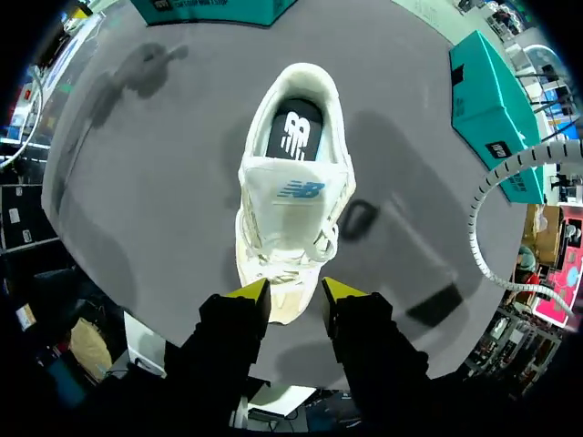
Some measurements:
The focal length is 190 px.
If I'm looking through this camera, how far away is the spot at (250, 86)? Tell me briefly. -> The range from the camera to the spot at (250, 86) is 23.8 centimeters.
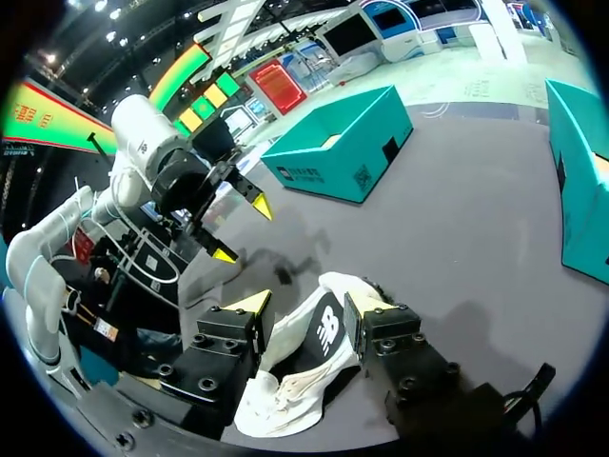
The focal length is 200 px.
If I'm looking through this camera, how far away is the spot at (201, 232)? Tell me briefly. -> The range from the camera to the spot at (201, 232) is 28.4 centimeters.
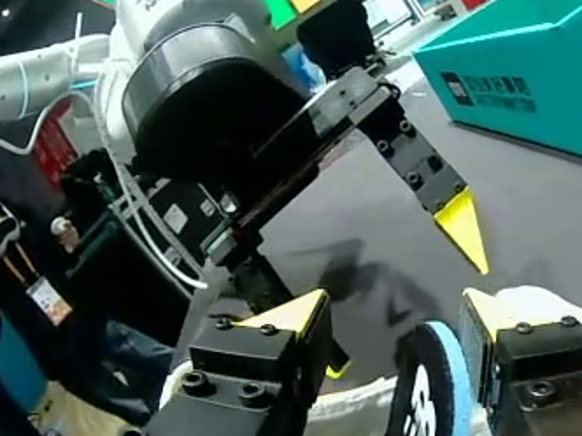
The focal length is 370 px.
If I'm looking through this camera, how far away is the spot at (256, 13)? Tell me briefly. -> The range from the camera to the spot at (256, 13) is 21.1 centimeters.
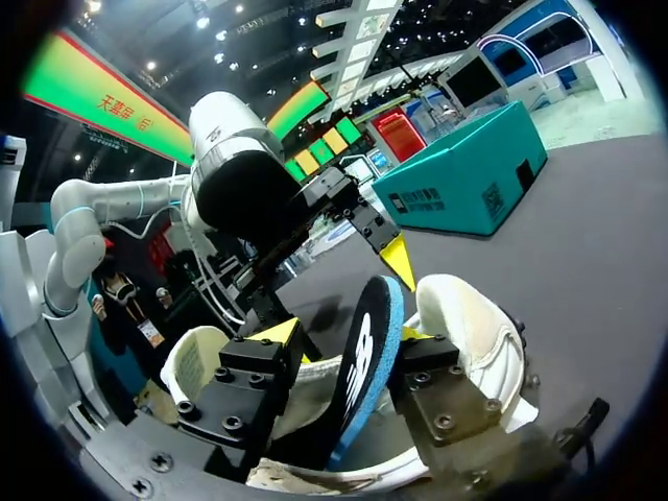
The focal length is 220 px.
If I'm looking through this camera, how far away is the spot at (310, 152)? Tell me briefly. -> The range from the camera to the spot at (310, 152) is 737.1 centimeters.
